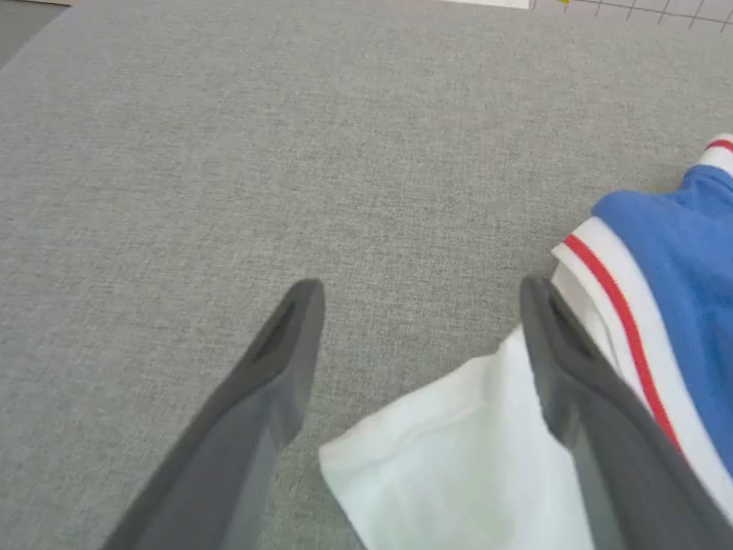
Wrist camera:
Q: Looking at this photo, what's the depth of the point at (615, 135)? Roughly is fine.
A: 22 centimeters
Q: Please give distance of the point at (408, 300) from the point at (27, 510). Roughly is fine.
A: 13 centimeters
Q: The point at (615, 135) from the point at (318, 112), distance? Roughly is fine.
A: 14 centimeters
Q: Quick check: how far is the point at (599, 457) from the point at (697, 252)? Roughly is fine.
A: 11 centimeters
Q: From the camera's point of view, which is nearer: the point at (369, 476) or the point at (599, 457)?
A: The point at (599, 457)
Q: what depth is the point at (27, 510) at
Roughly is fine.
A: 15 centimeters
Q: Find the depth of the point at (697, 252). Roughly is fine.
A: 15 centimeters
Q: Between the point at (318, 112) and the point at (408, 300), what's closest to the camera?
A: The point at (408, 300)
